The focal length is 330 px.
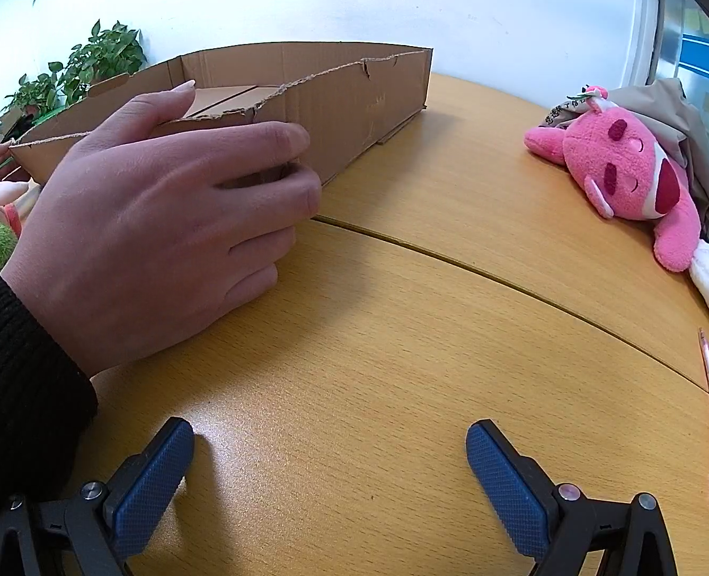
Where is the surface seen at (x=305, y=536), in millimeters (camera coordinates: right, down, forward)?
(-15, 84, 86)

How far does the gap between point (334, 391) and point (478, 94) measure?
26.69 inches

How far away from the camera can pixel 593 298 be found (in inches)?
6.58

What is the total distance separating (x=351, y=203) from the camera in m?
0.21

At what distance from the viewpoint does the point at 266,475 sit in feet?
0.33

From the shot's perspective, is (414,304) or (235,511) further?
(414,304)

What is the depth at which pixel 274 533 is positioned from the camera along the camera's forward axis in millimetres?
86

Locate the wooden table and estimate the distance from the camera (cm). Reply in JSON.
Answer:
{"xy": [389, 364], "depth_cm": 13.4}

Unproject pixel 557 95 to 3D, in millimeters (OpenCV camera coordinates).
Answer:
(501, -486, 578)

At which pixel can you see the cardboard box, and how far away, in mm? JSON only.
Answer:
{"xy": [336, 99], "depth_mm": 182}

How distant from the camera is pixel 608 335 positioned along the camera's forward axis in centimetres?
14.9

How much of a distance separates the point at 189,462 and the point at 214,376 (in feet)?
0.13

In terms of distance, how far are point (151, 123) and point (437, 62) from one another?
2.710ft

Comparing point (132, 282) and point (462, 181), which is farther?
point (462, 181)

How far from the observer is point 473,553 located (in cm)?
8.1

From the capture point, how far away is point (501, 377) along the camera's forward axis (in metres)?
0.13

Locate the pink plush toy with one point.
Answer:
(622, 173)

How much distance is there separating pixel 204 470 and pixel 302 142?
0.14 meters

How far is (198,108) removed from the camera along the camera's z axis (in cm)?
38.7

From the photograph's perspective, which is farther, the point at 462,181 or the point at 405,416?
the point at 462,181
